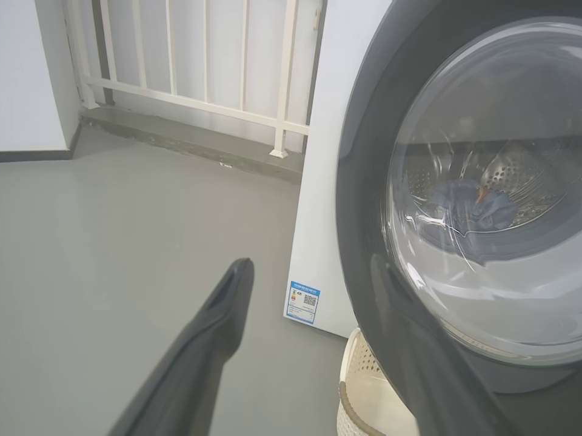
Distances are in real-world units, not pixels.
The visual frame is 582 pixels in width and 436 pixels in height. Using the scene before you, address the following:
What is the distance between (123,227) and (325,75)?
0.780 m

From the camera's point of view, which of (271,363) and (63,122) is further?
(63,122)

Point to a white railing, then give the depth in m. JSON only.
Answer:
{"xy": [206, 103], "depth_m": 1.270}

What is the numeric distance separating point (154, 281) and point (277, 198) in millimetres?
550

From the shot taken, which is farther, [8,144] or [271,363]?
[8,144]

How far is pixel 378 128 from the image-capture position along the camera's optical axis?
0.397 m

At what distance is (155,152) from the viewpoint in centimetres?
138.0

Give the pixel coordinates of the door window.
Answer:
(473, 206)

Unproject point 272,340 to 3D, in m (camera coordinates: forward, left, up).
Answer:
(0.640, 0.037, -0.260)

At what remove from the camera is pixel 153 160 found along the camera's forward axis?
1.315 m

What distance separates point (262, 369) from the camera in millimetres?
582

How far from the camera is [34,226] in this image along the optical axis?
35.09 inches

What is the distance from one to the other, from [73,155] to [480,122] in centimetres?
147.3

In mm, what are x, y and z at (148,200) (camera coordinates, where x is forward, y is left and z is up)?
(1077, 491, 62)

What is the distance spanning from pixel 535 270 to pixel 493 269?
0.203ft

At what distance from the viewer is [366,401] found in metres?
0.535

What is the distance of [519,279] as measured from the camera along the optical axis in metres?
0.454

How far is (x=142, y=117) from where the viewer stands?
146.6 centimetres

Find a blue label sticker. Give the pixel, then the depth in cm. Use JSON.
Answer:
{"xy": [303, 301], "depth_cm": 62.5}

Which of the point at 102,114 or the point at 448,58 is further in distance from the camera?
the point at 102,114
